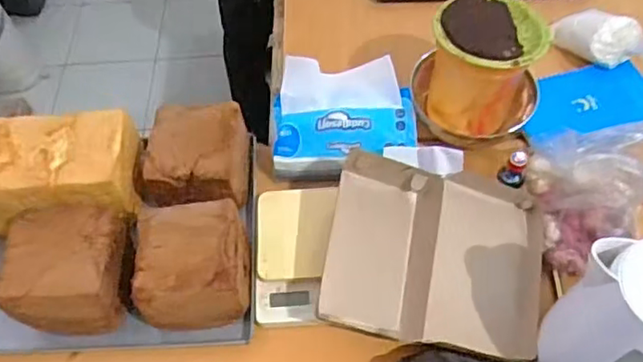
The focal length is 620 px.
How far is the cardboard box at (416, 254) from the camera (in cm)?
71.6
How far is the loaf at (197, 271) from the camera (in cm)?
68.1
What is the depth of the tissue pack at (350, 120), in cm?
79.3
